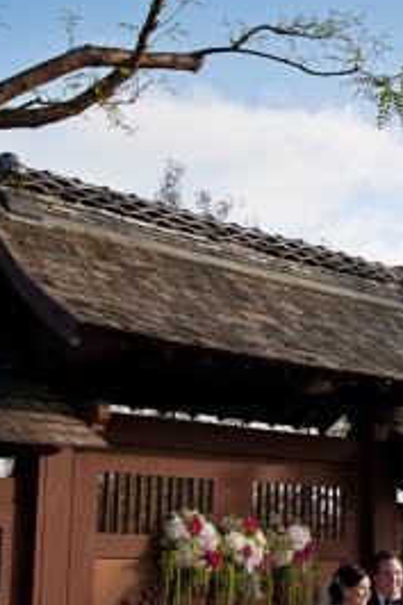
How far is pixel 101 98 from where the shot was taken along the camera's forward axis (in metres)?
5.70

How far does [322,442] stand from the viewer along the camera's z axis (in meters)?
9.35

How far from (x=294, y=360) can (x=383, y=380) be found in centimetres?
112

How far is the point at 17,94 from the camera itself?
19.4 ft

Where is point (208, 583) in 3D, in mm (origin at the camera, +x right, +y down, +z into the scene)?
(49, 2008, 8193)

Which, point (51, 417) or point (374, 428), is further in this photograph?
point (374, 428)

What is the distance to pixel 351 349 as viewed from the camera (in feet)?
30.3

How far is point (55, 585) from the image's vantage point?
7.38 meters

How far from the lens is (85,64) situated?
602cm

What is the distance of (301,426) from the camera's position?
11.1 m

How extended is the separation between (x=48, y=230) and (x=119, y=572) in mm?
2506

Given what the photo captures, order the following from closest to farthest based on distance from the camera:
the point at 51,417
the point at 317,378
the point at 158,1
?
1. the point at 158,1
2. the point at 51,417
3. the point at 317,378

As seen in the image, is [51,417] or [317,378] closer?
[51,417]

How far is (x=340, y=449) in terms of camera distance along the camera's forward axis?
31.2 ft

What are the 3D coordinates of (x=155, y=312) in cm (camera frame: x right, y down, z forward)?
(-31, 7, 786)

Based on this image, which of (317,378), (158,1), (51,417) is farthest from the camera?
(317,378)

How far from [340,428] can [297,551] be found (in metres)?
13.8

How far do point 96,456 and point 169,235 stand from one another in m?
2.44

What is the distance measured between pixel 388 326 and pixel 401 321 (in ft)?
1.48

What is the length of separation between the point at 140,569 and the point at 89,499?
686 mm

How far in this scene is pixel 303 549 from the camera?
28.9 ft

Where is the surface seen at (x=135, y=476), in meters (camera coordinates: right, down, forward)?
(-0.46, 1.21, 7.98)

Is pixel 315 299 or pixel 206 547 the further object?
pixel 315 299
